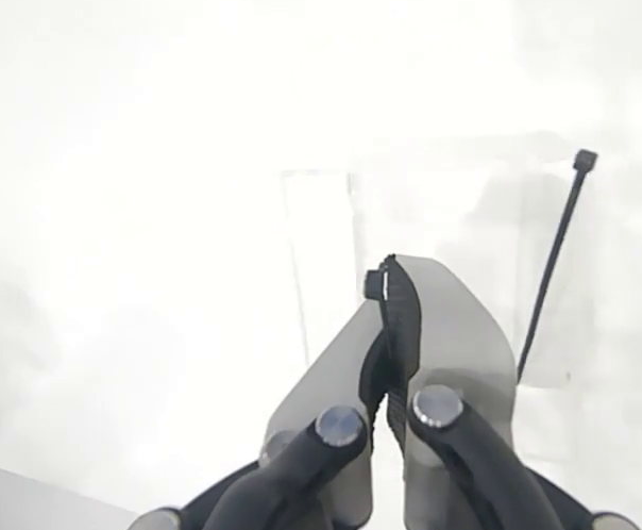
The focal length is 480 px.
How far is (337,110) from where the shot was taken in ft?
0.62

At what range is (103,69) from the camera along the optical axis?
24.0 cm

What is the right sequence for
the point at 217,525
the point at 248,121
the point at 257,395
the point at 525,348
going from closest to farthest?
the point at 217,525 < the point at 525,348 < the point at 248,121 < the point at 257,395

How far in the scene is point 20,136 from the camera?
0.28 meters

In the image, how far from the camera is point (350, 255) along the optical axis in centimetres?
20.5

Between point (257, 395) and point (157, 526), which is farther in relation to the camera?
point (257, 395)

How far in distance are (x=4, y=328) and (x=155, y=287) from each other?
132 mm

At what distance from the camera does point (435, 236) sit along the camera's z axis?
182 mm

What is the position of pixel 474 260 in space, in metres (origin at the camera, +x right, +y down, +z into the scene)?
(0.060, -0.002, 0.174)

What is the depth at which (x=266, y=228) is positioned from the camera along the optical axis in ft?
0.74

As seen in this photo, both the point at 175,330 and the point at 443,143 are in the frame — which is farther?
the point at 175,330

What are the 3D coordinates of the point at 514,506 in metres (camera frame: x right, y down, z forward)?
(0.029, 0.036, 0.064)

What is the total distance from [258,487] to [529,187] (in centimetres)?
13.2

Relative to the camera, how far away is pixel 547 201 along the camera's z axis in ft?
0.51

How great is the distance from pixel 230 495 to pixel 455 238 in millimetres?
129

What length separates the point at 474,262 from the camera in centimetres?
17.4

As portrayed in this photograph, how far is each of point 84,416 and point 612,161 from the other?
1.128 feet

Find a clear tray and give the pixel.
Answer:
[321,175]
